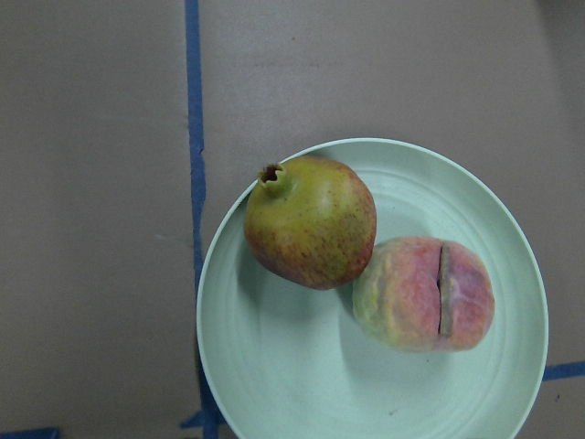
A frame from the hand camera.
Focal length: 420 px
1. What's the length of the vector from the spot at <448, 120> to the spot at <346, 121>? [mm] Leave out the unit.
81
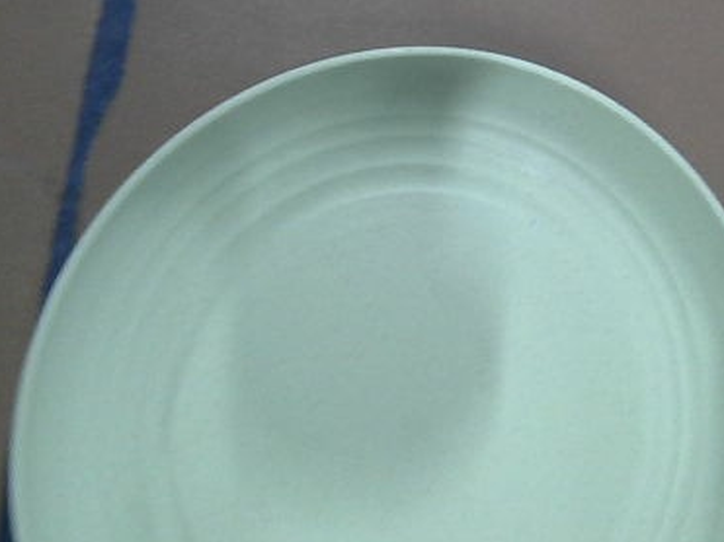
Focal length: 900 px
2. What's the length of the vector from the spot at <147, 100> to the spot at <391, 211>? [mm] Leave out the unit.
80
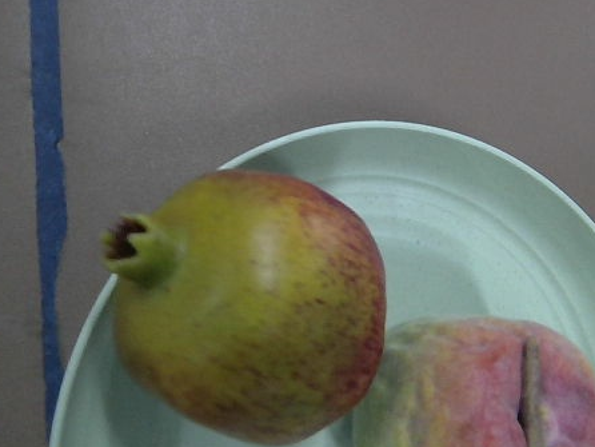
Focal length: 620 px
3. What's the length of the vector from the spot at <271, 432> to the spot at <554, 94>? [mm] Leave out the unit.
205
